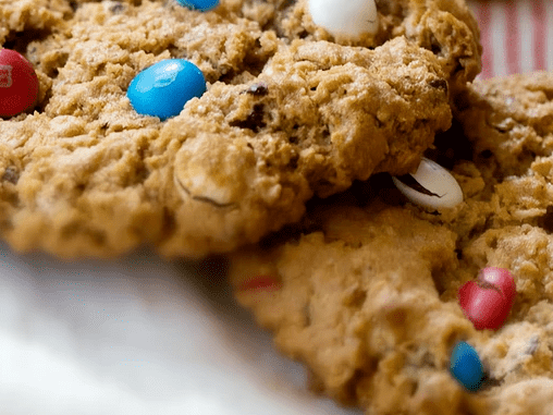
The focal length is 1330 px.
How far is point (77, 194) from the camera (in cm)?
20.9
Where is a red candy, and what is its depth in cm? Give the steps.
Pixel: (488, 297)
Opposite edges: (475, 326), (502, 268)
Apparent size = sqrt((502 - 475)**2 + (326 - 268)**2) = 64 px
Physical size ~ 1.0 cm
Depth = focal length * physical size / apparent size = 1330 * 1.0 / 64 = 20.8 cm
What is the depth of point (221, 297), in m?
0.224
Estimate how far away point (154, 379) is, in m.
0.212
